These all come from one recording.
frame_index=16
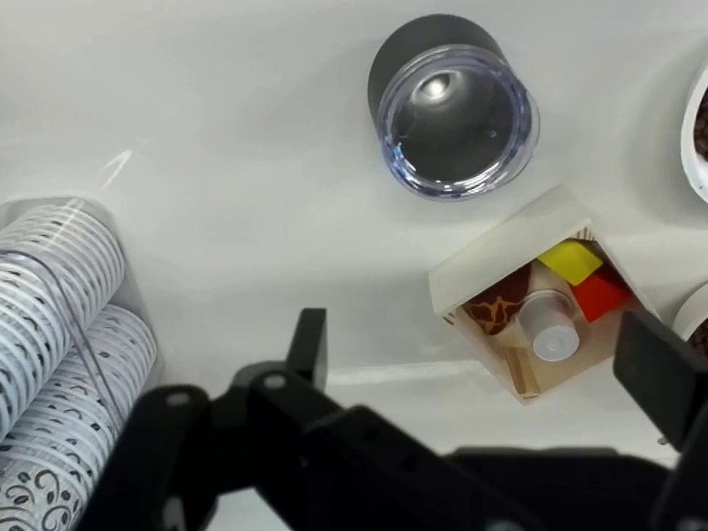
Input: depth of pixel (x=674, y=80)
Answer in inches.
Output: I'd estimate 14.8 inches.
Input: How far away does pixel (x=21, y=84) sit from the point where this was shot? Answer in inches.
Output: Roughly 15.0 inches.
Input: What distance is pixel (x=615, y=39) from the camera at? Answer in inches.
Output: 14.3 inches.
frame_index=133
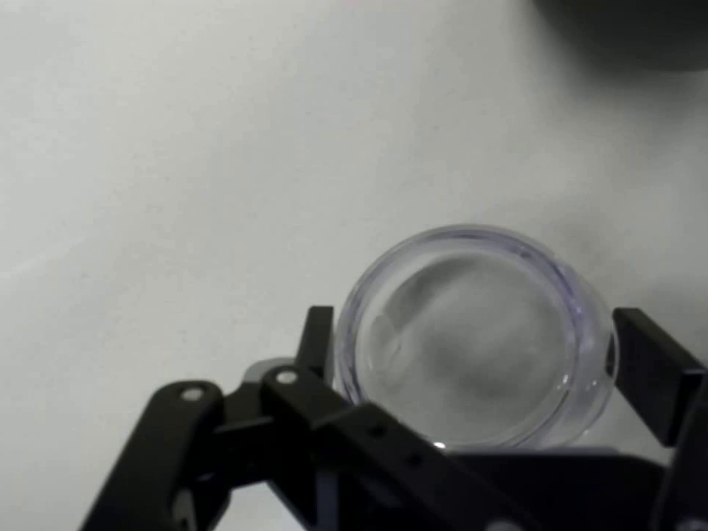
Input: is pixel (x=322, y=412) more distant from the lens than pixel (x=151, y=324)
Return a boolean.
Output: false
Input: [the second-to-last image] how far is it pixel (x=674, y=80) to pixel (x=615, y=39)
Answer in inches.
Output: That's roughly 2.2 inches.
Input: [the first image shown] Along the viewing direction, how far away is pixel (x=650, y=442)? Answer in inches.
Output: About 22.7 inches from the camera.
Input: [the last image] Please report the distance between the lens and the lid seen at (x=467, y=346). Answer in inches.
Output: Looks like 7.7 inches.
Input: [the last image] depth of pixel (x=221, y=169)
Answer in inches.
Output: 7.1 inches from the camera.
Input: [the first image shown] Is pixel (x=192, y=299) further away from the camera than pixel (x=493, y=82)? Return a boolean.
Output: true
